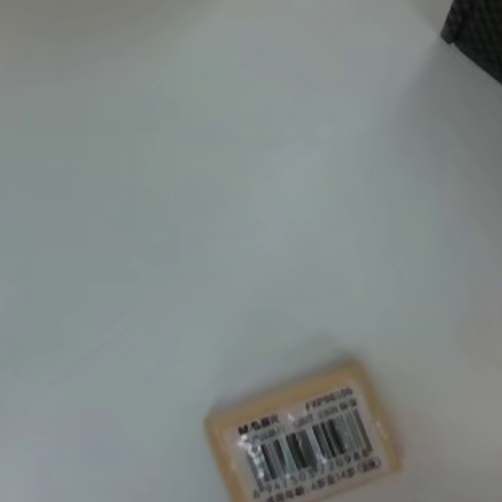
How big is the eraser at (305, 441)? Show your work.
Physical span: about 3.2 cm
Edge pixels: (222, 474), (382, 411)
Span in pixels = sqrt((382 - 222)^2 + (474 - 411)^2) = 172 px
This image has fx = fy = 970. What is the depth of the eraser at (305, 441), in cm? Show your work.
Distance = focal length * physical span / span in pixels = 970 * 3.2 / 172 = 18.0 cm
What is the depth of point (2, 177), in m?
0.198
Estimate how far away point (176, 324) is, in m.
0.194
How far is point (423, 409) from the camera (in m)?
0.189
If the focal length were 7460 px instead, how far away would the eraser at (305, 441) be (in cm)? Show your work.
Distance = focal length * physical span / span in pixels = 7460 * 3.2 / 172 = 138.8 cm
